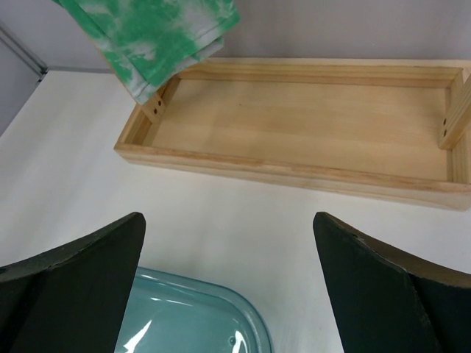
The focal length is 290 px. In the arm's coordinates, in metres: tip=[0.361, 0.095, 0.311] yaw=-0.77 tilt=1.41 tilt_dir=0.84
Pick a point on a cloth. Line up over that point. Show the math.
Cloth: at (149, 40)
Where the gripper would land: (277, 299)
Gap right in the image ≈ -0.112 m
Gap up in the image ≈ 0.258 m
Image right, in the arm's axes = (cos(yaw), sin(yaw)) = (cos(-0.77), sin(-0.77)) = (0.718, -0.696)
Image up, in the arm's axes = (-sin(yaw), cos(yaw)) = (0.696, 0.718)
Move = gap right * image right + gap up * image up = -0.112 * (0.718, -0.696) + 0.258 * (0.696, 0.718) = (0.099, 0.263) m
New position = tip + move = (0.361, 0.095) + (0.099, 0.263) = (0.460, 0.358) m
Length of the move = sqrt(0.099^2 + 0.263^2) = 0.281 m
Lined up before the move (within 0.02 m)? 0.281 >= 0.02, so no
